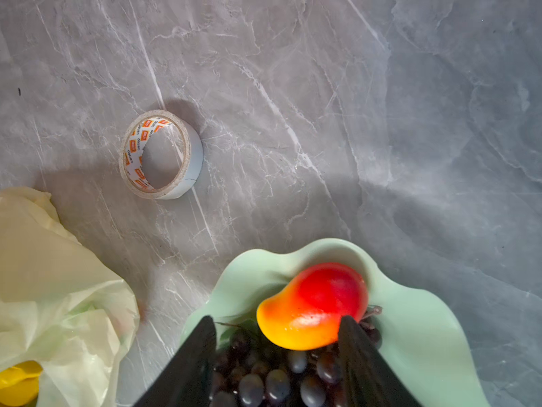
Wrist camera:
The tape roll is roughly 10 centimetres across.
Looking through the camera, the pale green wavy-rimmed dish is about 16 centimetres away.
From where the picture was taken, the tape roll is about 26 centimetres away.
